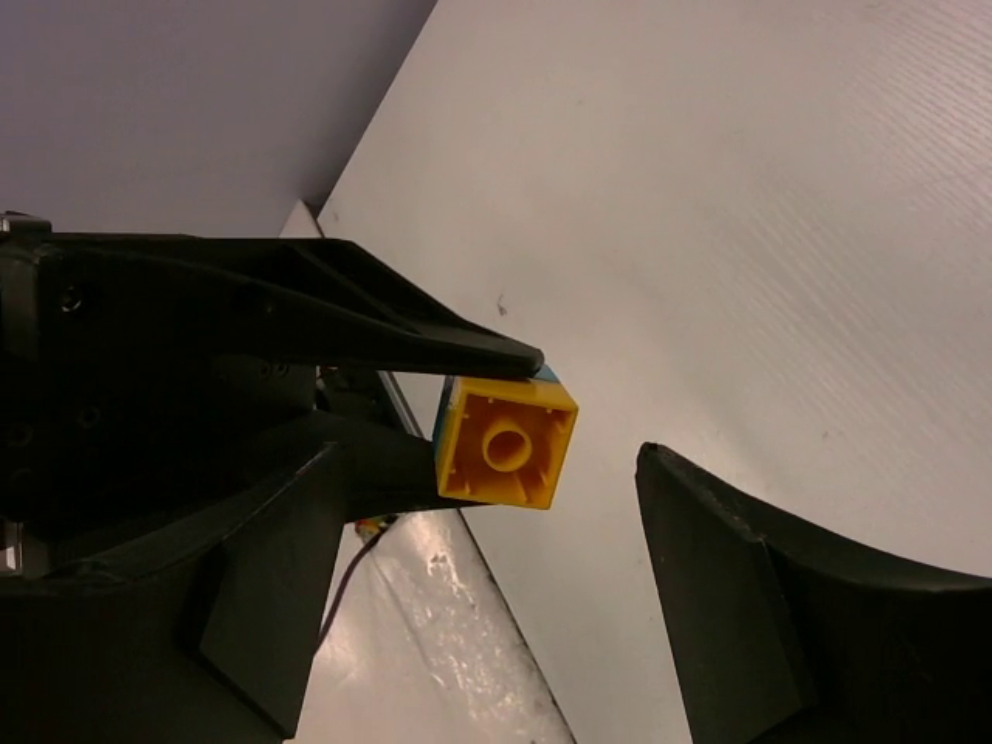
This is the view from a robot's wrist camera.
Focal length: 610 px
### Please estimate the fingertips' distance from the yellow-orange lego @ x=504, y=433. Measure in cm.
2 cm

